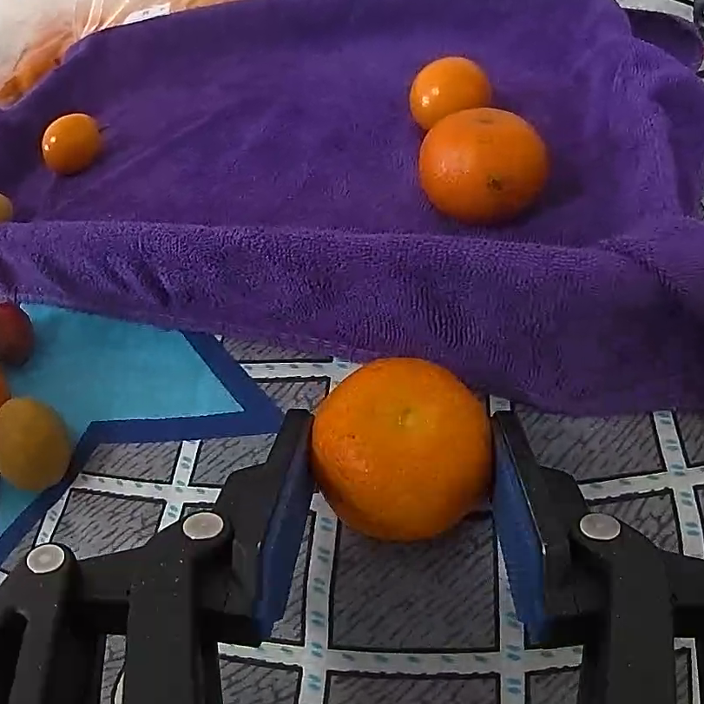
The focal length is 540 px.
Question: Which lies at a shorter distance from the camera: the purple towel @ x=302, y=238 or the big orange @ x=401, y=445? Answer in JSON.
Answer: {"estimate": "big orange"}

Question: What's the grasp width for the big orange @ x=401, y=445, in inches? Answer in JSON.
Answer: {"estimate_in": 1.4}

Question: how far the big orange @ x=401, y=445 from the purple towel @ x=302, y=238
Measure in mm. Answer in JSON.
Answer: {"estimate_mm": 57}

